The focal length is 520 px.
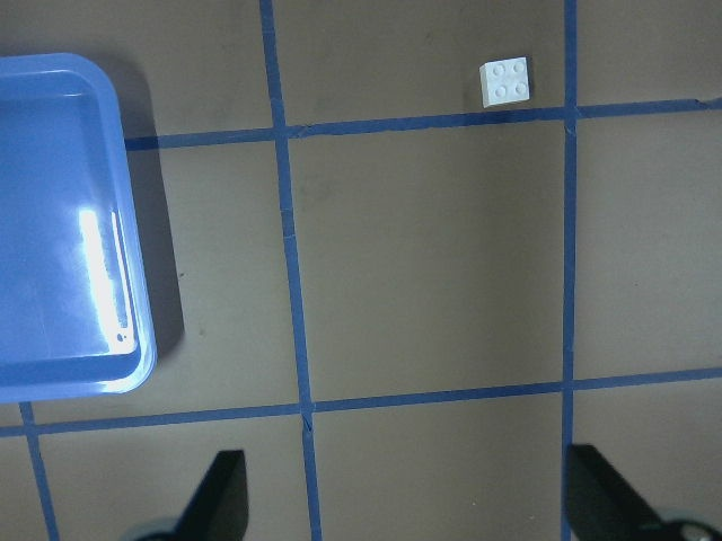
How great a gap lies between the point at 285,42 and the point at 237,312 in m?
0.23

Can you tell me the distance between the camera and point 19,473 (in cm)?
47.5

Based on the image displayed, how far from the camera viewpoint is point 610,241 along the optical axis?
1.485ft

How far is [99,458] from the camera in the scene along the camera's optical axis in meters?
0.47

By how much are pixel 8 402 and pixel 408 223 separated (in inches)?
15.20

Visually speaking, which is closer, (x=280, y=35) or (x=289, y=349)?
(x=280, y=35)

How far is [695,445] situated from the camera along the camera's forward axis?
49.6cm

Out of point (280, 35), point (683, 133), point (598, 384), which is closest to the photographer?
point (280, 35)

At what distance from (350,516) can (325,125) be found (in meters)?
0.36

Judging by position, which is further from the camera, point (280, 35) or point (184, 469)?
point (184, 469)

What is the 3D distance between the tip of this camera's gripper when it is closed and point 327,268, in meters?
0.30

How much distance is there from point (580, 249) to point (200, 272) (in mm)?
326

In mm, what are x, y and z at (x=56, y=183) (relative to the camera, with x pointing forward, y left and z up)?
(425, 249, 71)

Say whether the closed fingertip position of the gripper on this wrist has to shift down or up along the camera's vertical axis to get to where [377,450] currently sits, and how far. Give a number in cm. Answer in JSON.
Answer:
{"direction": "down", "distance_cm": 10.8}

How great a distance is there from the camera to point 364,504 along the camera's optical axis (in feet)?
1.62

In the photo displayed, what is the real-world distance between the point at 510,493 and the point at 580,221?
262mm

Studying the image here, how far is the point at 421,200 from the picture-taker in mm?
439

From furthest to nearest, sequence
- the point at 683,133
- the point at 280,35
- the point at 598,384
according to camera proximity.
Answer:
the point at 598,384 → the point at 683,133 → the point at 280,35

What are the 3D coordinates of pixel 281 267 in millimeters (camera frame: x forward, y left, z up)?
(446, 70, 2)

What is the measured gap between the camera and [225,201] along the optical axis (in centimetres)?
43.3

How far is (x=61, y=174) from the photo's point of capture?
42.3 cm

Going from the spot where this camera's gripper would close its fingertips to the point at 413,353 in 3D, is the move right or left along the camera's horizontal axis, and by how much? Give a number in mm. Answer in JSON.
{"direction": "right", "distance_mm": 33}

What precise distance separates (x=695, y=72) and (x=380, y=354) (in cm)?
35.1

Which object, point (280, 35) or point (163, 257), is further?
point (163, 257)

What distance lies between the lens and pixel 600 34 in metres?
0.42

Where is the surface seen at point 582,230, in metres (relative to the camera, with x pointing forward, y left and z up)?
(0.450, -0.188, 0.034)

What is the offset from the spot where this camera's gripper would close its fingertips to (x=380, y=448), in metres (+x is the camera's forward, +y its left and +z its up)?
(0.323, -0.004, -0.106)
